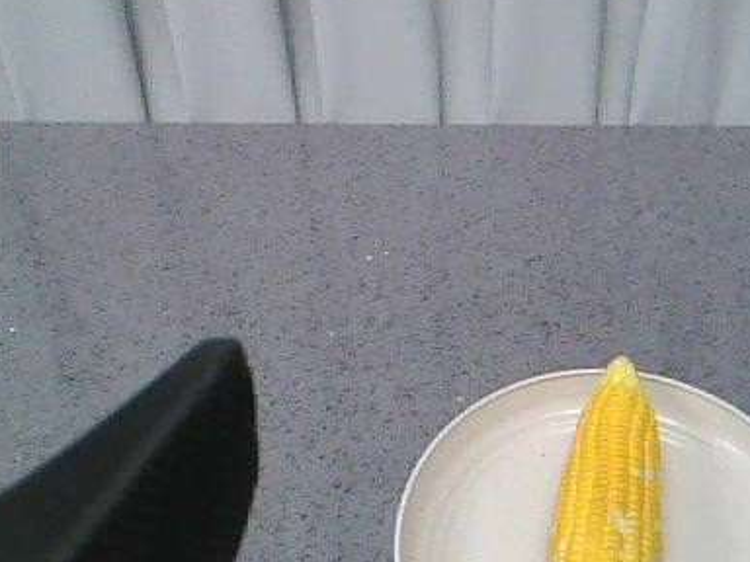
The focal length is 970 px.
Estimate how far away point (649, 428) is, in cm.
45.9
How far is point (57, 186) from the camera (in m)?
0.72
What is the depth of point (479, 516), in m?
0.46
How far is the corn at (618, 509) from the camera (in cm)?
41.3
